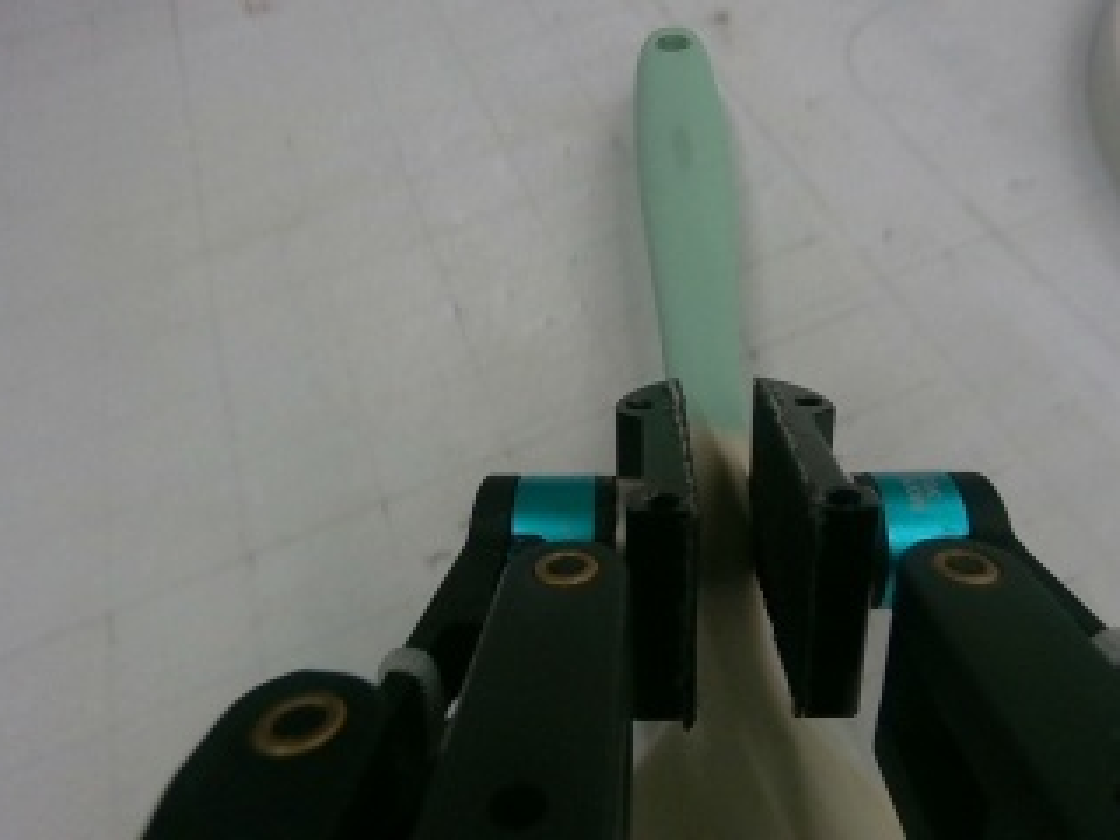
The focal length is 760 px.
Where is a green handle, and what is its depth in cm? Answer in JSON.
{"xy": [687, 204], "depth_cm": 15.3}
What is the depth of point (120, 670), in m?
0.120
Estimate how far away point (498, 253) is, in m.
0.160
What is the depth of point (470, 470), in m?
0.133
